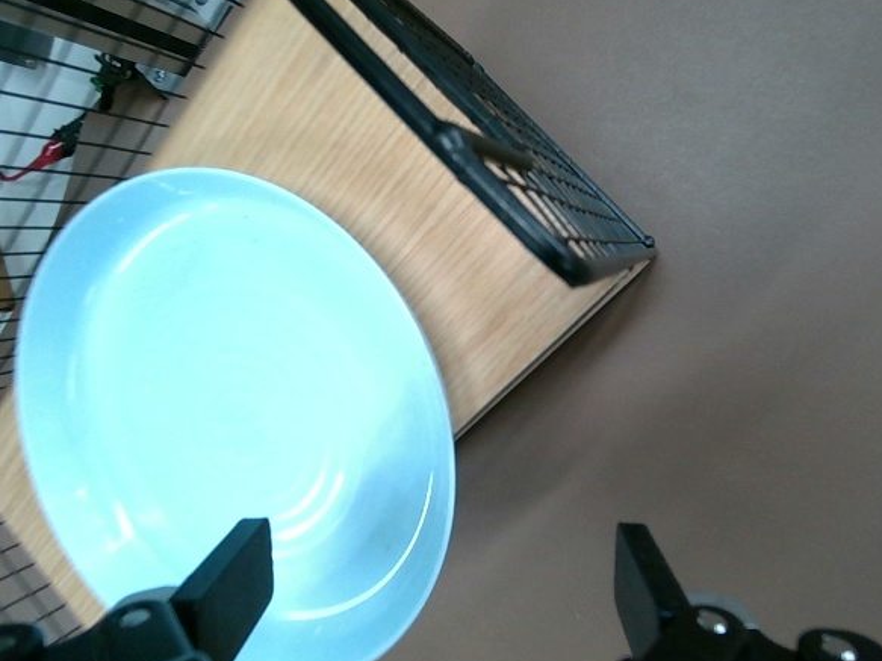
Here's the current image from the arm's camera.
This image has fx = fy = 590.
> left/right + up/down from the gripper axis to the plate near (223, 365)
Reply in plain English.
Adjust 8.9 cm to the left and 3.7 cm up.
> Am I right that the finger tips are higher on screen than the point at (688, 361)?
No.
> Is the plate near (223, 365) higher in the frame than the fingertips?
Yes.
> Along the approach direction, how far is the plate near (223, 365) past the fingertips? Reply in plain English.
6.3 cm from the fingertips.
